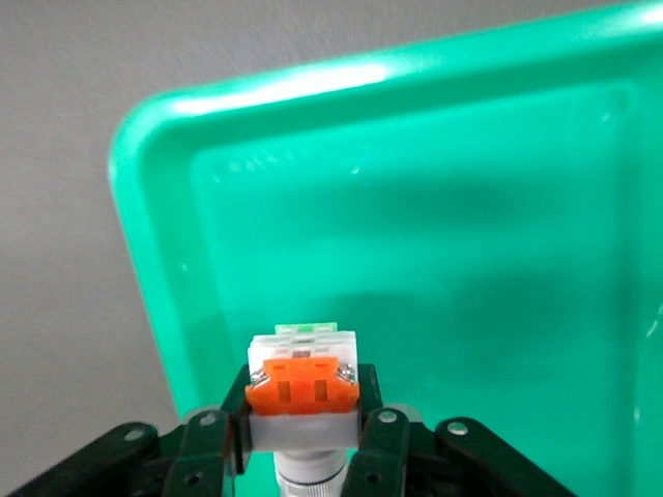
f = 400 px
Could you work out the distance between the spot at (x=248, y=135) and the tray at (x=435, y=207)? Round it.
10cm

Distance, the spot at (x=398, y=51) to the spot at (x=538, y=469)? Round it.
14cm

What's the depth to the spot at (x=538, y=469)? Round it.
9cm

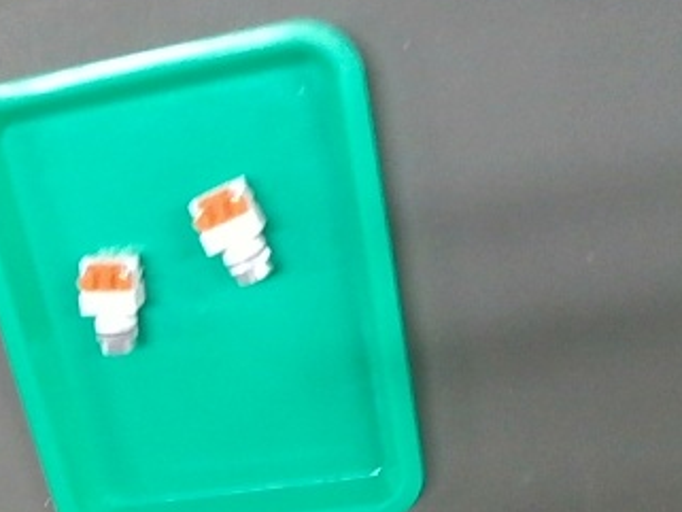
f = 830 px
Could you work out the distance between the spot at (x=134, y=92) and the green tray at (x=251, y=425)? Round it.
24cm

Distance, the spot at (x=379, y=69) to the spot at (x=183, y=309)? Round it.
20cm

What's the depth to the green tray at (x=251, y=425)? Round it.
58cm

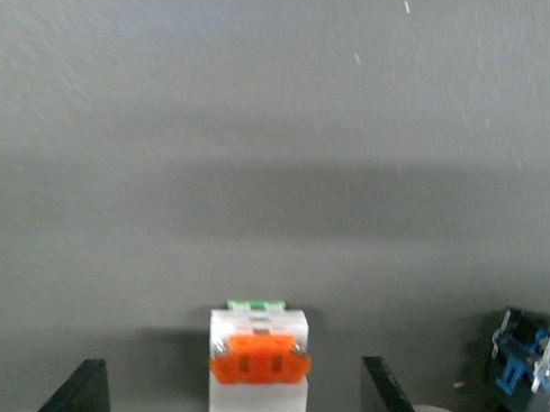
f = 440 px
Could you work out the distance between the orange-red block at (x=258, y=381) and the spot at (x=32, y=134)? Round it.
12cm

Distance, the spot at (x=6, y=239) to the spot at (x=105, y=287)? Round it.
4cm

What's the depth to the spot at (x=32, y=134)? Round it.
16cm

